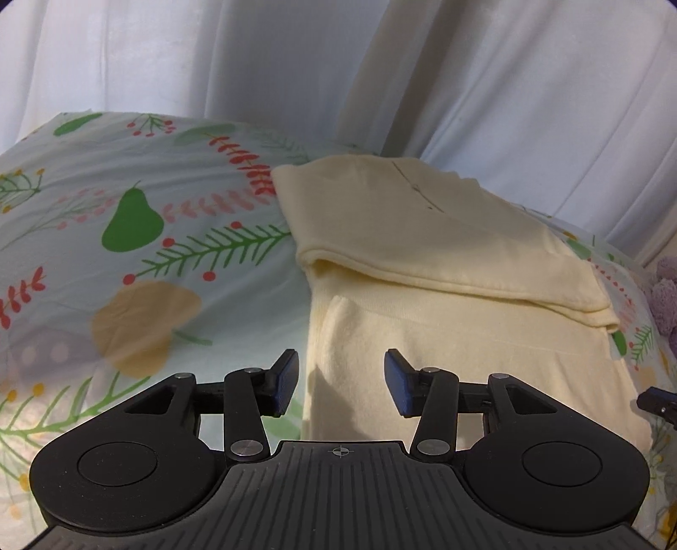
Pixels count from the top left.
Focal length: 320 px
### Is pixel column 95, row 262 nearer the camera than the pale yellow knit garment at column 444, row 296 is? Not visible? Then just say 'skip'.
Yes

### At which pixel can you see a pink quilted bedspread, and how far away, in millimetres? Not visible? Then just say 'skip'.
skip

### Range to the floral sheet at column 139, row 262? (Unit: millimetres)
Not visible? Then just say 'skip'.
The floral sheet at column 139, row 262 sits about 205 millimetres away.

